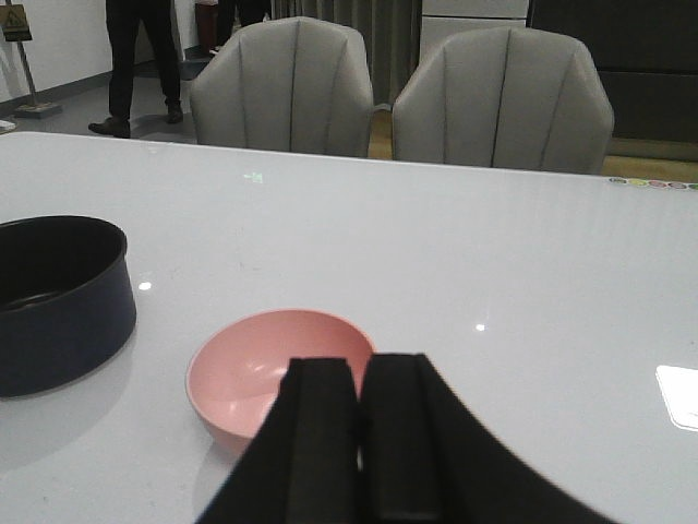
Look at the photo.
<question>How far away from the viewer does the spot at pixel column 368, row 273 sit (cm)?</question>
<answer>Its depth is about 59.6 cm.</answer>
<question>Please compute the straight-line distance between the spot at pixel column 433, row 360 and the spot at pixel column 189, row 268. Answer in cm.</question>
<answer>Roughly 29.8 cm in a straight line.</answer>
<question>Could you estimate how far the spot at pixel column 433, row 360 is from the camera (cm)?</question>
<answer>46.6 cm or so.</answer>
